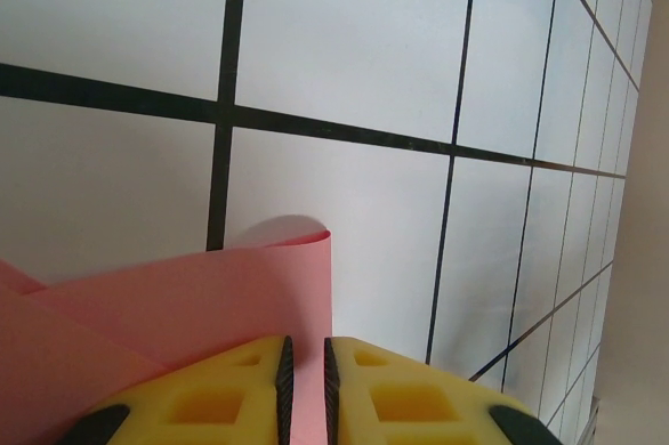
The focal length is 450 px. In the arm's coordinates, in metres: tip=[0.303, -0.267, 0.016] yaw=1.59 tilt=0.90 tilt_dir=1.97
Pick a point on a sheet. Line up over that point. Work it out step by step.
Sheet: at (168, 315)
Spot straight below the gripper: (282, 344)
Error right in the image: about -0.026 m
Error up in the image: about 0.015 m
Image right, in the arm's axes = (cos(yaw), sin(yaw)) = (cos(1.59), sin(1.59)) = (-0.019, 1.000)
Image up, in the arm's axes = (-sin(yaw), cos(yaw)) = (-1.000, -0.019)
Move = error right * image right + error up * image up = -0.026 * (-0.019, 1.000) + 0.015 * (-1.000, -0.019) = (-0.015, -0.026) m
Target = tip + move = (0.303, -0.267) + (-0.015, -0.026) = (0.288, -0.293) m
Distance to move = sqrt((-0.015)^2 + (-0.026)^2) = 0.030 m
Lined up before the move (within 0.02 m)? 0.030 >= 0.02, so no
